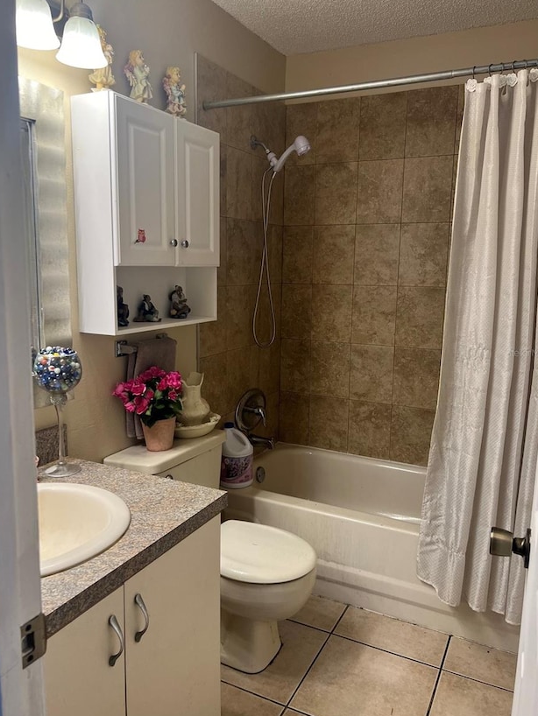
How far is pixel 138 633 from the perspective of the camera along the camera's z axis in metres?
1.31

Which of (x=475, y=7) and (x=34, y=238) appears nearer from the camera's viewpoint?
(x=34, y=238)

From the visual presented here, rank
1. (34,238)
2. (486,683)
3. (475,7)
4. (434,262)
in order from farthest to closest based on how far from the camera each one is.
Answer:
(434,262), (475,7), (486,683), (34,238)

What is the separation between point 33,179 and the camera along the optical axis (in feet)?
5.57

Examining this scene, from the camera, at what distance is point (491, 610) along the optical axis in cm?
221

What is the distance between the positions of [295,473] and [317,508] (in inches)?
32.6

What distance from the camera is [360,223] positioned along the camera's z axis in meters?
3.07

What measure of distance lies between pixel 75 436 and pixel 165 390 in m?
0.34

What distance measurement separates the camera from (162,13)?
7.12 ft

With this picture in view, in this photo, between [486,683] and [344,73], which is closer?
[486,683]

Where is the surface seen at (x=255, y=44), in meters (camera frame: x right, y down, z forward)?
(-0.07, -1.55, 2.83)

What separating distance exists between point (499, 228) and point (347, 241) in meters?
1.19

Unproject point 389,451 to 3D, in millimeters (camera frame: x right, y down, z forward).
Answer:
(663, 513, 3180)

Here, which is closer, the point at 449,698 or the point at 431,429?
the point at 449,698

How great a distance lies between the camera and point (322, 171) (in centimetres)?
313

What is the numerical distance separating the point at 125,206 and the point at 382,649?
1.86 meters

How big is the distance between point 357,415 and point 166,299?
4.58 feet

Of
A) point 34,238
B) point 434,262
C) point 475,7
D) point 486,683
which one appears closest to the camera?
point 34,238

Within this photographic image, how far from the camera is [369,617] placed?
7.86ft

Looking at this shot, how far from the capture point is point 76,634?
3.73ft

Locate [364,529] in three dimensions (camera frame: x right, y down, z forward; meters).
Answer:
(0.40, 0.71, 2.39)

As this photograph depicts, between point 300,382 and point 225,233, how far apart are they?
3.49ft

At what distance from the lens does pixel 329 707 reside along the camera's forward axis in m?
1.92
